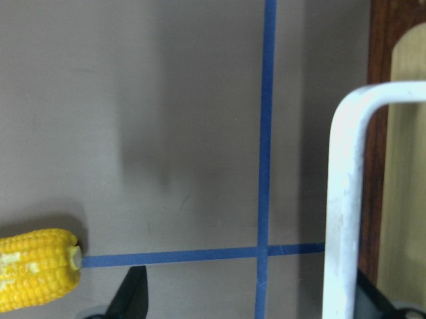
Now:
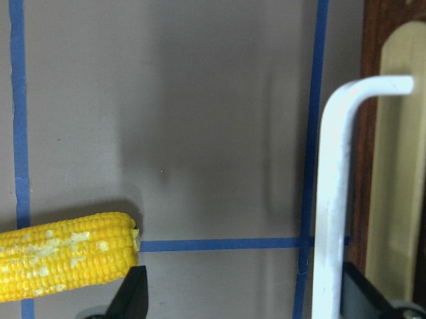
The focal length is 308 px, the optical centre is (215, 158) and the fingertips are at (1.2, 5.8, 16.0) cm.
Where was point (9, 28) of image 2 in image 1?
out of view
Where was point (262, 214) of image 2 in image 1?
[216, 224]
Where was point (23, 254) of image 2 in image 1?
out of view
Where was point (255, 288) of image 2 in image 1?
[212, 300]
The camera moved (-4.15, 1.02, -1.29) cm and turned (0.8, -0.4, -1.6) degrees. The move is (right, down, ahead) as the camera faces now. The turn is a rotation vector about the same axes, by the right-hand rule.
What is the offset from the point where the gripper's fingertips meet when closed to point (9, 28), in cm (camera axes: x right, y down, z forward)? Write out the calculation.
Match in image 1: out of view, so can't triangulate
Estimated depth ≈ 22.3 cm
Right of the camera ≈ -15.1 cm
Down from the camera ≈ -9.5 cm
From the fingertips = (right, down, depth) - fingertips = (-15.1, -9.5, 22.3) - (1.2, 5.8, 16.0) = (-16.3, -15.3, 6.3) cm
If I closed now, would that point be between the fingertips? no
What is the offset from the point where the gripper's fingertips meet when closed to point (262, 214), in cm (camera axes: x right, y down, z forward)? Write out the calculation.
Match in image 1: (216, 224)
Lens distortion: small
With the camera's turn undone = (216, 224) rotated by (-0.8, 0.4, 1.6) degrees = (216, 229)
Parallax in x = 216 - 262 = -46 px
Pixels from centre = 216 - 215 = 1 px
Depth = (focal length × move right - pixels from centre × move ahead) / parallax = (308 × (-4.15) - 1 × (-1.29)) / (-46) = (-1278.2 - (-1.29)) / (-46) = -1276.91 / (-46) = 27.8 cm
Right of the camera = (x - centre x) × depth / focal length = (262 - 215) × 27.8 / 308 = 4.2 cm
Down from the camera = (y - centre y) × depth / focal length = (214 - 158) × 27.8 / 308 = 5.1 cm
From the fingertips = (right, down, depth) - fingertips = (4.2, 5.1, 27.8) - (1.2, 5.8, 16.0) = (3.0, -0.7, 11.8) cm
If I closed now, would that point be between the fingertips? no
